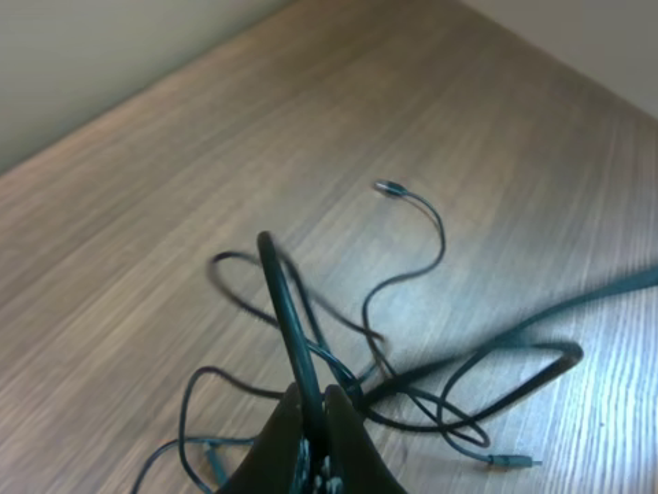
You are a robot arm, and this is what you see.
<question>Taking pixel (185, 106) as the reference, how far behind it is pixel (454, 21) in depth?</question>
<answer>29.0 centimeters</answer>
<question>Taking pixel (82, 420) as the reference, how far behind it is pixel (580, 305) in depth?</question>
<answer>19.2 centimeters</answer>
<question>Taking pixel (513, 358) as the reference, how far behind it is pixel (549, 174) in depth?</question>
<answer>17.8 centimeters</answer>
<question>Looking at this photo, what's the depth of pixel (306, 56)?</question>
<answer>57.9 centimeters</answer>
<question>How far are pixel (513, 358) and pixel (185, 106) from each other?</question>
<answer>41.5 centimeters</answer>
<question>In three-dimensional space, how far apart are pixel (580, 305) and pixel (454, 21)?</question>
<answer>53.0 centimeters</answer>
